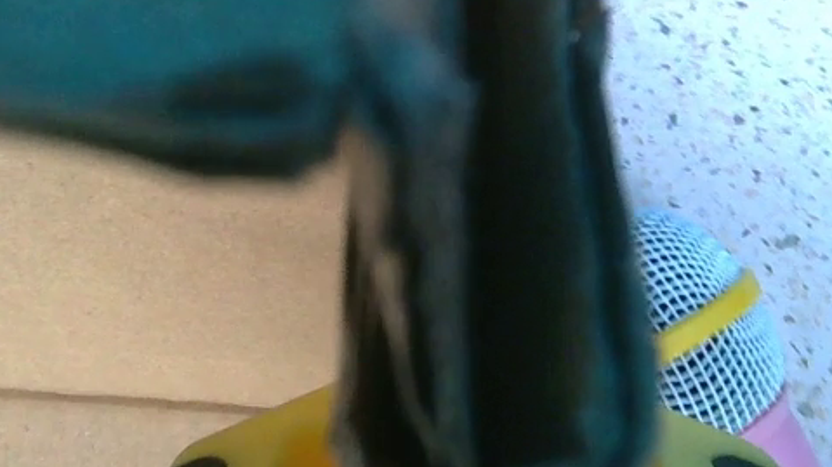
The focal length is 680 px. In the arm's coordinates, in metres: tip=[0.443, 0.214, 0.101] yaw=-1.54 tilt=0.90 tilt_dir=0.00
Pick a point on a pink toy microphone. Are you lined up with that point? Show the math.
Pink toy microphone: at (721, 379)
Going straight down, the gripper lands at: (454, 415)
Error right in the picture ≈ 0.051 m
Error up in the picture ≈ 0.003 m
Picture right, in the arm's axes = (cos(yaw), sin(yaw)) = (cos(-1.54), sin(-1.54)) = (0.031, -1.000)
Picture up, in the arm's axes = (-sin(yaw), cos(yaw)) = (1.000, 0.031)
Move = error right × picture right + error up × picture up = 0.051 × (0.031, -1.000) + 0.003 × (1.000, 0.031) = (0.005, -0.051) m
Goal = tip + move = (0.443, 0.214) + (0.005, -0.051) = (0.448, 0.163) m
Distance to move = √(0.005² + (-0.051)²) = 0.051 m
Lined up (within 0.02 m)? 0.051 ≥ 0.02, so no
